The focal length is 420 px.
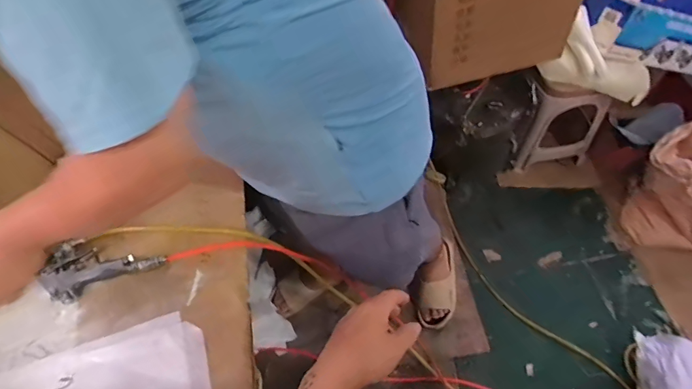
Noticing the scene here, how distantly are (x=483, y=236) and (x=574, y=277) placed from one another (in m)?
0.355

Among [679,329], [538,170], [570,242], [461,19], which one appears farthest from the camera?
[538,170]

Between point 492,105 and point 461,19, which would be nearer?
point 461,19

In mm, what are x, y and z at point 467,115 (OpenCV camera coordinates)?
(425, -278, 1478)

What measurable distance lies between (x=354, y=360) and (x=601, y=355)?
4.619 feet

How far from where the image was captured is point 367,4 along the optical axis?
1.849ft

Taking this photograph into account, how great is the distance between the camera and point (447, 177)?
1.763m

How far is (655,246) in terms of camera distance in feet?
5.561

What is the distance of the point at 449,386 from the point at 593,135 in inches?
44.64

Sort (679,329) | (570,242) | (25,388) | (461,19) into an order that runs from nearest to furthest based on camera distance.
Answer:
(25,388)
(461,19)
(679,329)
(570,242)

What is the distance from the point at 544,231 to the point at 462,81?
73.4 cm

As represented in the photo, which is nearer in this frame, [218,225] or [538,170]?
[218,225]

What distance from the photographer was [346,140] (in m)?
0.598

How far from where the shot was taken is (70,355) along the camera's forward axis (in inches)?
26.22

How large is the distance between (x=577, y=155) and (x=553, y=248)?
445 millimetres

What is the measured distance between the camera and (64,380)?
64.4 cm

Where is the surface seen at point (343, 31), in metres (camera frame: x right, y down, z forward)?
(-0.004, -0.215, 0.551)

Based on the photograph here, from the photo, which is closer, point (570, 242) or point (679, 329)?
point (679, 329)

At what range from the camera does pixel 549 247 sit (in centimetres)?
163.0

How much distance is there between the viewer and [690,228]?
1.507 metres

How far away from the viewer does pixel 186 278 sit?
722mm

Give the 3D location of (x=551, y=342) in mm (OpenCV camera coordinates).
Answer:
(708, 512, 1463)

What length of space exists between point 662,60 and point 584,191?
0.585 m
